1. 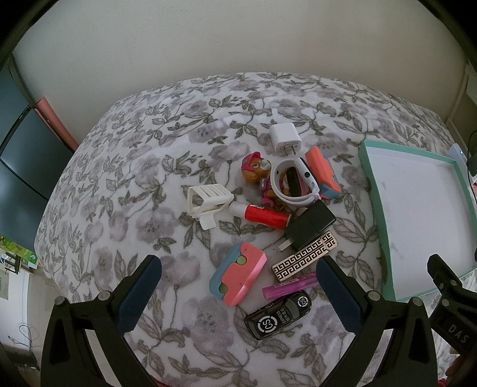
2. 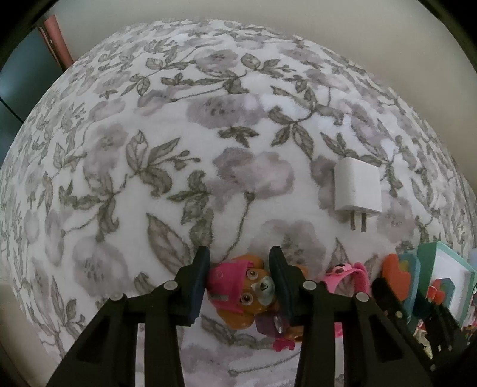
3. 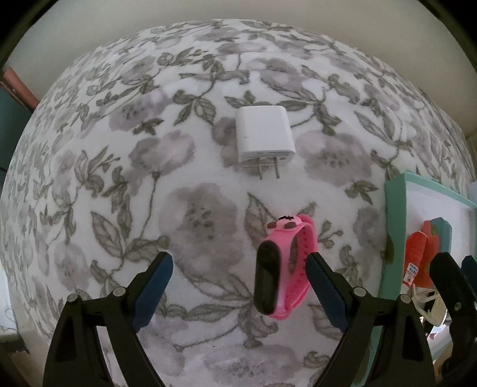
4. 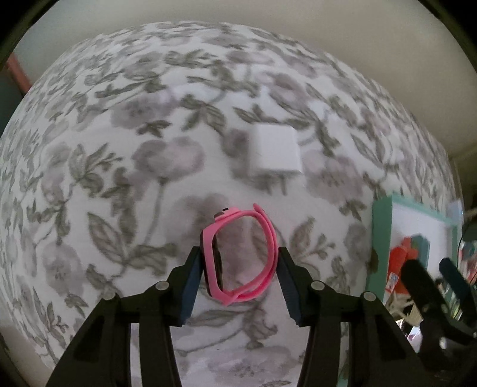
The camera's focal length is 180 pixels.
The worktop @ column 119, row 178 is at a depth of 14 cm.
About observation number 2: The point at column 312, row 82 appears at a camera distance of 18 cm.
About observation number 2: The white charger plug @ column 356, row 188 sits 12 cm from the camera.
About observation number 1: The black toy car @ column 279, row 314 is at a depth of 15 cm.
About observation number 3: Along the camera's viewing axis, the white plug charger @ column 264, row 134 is 12 cm out.
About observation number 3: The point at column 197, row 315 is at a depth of 12 cm.
